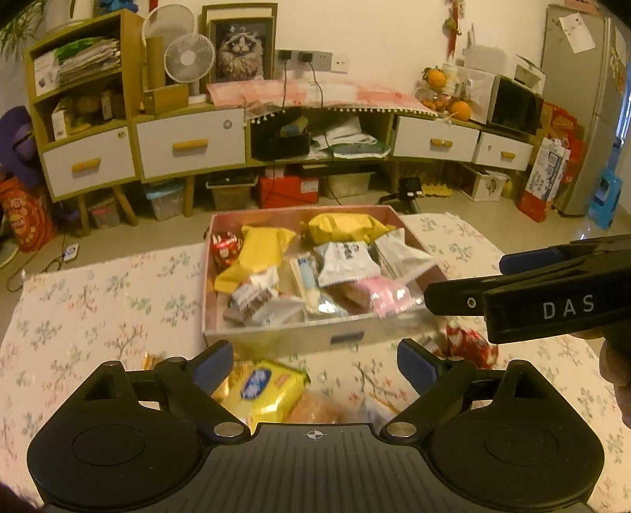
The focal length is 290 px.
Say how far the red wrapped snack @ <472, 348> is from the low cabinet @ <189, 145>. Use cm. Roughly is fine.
Roughly 96 cm in a straight line.
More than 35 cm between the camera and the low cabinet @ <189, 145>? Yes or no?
Yes
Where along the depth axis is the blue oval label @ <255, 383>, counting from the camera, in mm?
That's 219 mm.
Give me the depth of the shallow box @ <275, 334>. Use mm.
It's about 241 mm away.
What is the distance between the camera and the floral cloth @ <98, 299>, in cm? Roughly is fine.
Its depth is about 30 cm.
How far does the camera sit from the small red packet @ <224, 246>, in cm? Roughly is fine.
I'd say 33 cm.
